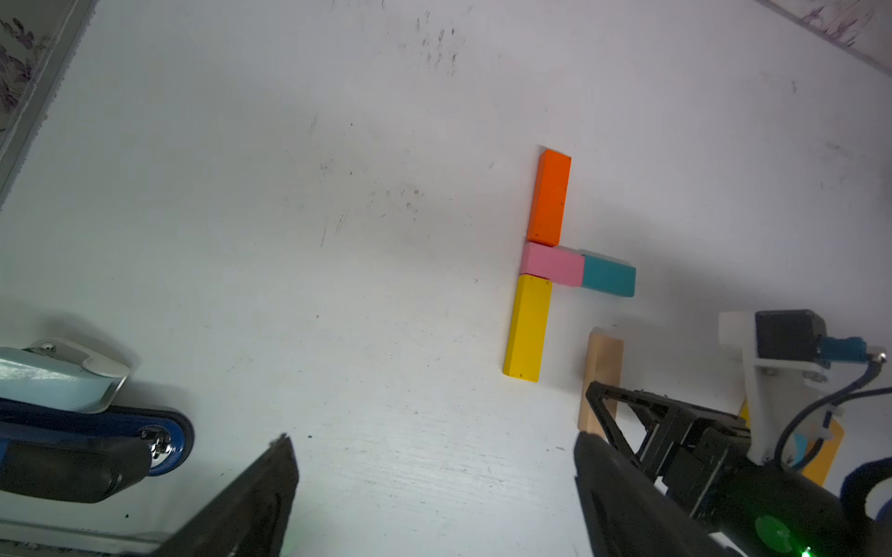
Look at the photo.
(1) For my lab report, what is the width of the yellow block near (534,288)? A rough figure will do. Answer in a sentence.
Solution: Width-wise, the yellow block near (534,288) comes in at 3 cm.
